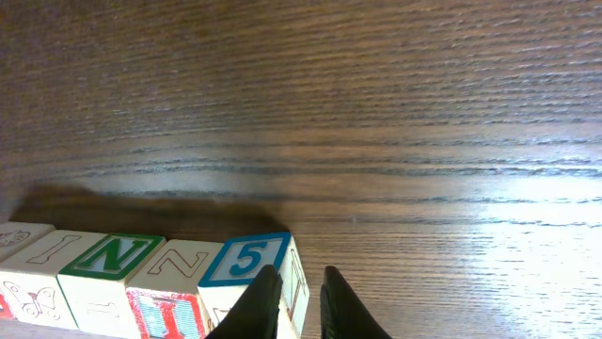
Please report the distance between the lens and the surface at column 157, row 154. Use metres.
Roughly 0.12 metres.
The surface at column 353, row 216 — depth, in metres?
Roughly 0.12 metres.
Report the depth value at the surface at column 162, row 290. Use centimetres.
Roughly 11 centimetres.
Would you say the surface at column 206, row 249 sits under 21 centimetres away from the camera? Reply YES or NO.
YES.
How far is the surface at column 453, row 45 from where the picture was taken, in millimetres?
Roughly 90 millimetres.
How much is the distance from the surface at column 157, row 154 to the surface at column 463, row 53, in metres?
Roughly 0.11 metres.
